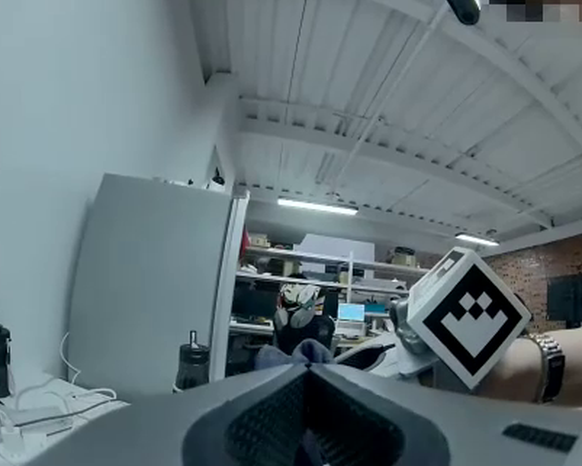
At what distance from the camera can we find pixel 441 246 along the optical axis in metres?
3.992

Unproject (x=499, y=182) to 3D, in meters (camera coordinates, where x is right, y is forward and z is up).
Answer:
(2.828, 2.279, 0.780)

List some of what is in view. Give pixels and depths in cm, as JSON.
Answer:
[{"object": "lit strip light", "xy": [306, 205], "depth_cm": 301.1}]

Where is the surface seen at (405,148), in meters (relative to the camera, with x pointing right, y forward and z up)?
(1.293, 2.284, 0.991)

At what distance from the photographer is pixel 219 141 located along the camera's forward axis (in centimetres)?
163.8

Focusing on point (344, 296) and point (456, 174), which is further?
point (344, 296)

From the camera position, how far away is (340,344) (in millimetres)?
2123

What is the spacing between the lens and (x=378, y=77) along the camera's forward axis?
1.556 m

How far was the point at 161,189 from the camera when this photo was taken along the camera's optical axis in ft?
2.350

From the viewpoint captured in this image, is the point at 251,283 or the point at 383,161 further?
the point at 251,283

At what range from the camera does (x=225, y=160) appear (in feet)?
6.295

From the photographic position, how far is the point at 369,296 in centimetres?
381.7

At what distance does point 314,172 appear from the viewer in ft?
10.035

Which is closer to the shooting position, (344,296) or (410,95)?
(410,95)

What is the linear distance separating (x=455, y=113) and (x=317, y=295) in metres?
2.068

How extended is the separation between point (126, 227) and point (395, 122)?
91.54 inches

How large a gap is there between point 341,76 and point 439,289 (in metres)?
2.043

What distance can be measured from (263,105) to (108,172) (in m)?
1.674
